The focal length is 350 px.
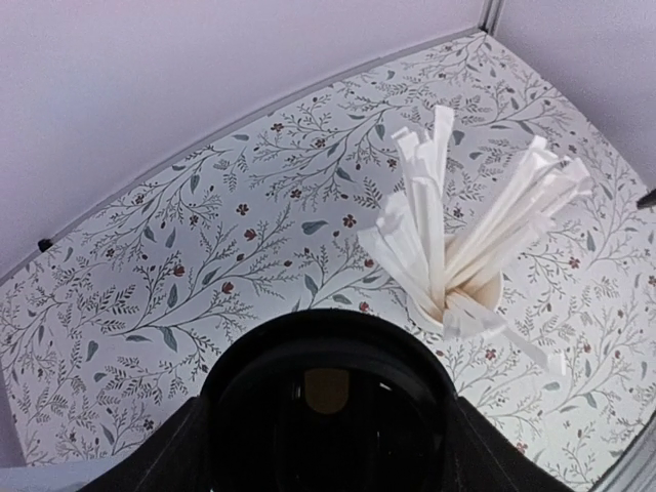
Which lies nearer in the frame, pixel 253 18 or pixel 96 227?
pixel 253 18

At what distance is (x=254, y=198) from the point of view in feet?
1.512

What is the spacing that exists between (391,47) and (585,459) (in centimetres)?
71.3

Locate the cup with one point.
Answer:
(486, 294)

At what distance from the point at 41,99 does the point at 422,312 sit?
497 millimetres

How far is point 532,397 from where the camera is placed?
1.083 feet

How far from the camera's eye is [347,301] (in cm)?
39.6

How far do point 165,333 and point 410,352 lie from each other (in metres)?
0.380

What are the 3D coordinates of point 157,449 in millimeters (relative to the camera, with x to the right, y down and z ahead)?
(-37, 46, 62)

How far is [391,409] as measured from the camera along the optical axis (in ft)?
0.300

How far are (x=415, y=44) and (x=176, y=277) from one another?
1.898ft

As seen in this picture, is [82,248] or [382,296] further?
[82,248]

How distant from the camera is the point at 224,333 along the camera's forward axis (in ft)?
1.280

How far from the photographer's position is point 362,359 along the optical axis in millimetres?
91

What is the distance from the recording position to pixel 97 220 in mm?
470

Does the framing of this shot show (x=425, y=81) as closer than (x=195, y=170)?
No

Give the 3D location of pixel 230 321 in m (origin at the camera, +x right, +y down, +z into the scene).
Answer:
(-0.112, 0.095, 0.396)

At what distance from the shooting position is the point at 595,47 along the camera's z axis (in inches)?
16.90
